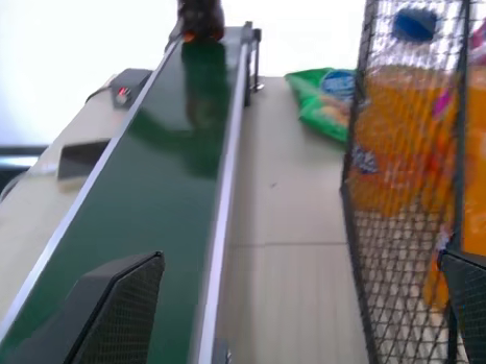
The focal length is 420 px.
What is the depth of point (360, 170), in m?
0.33
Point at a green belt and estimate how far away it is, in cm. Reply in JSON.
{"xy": [140, 211], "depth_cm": 25.6}
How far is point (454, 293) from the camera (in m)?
0.10
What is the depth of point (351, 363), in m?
0.26
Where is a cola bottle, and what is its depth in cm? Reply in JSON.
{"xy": [199, 7], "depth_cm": 51.3}
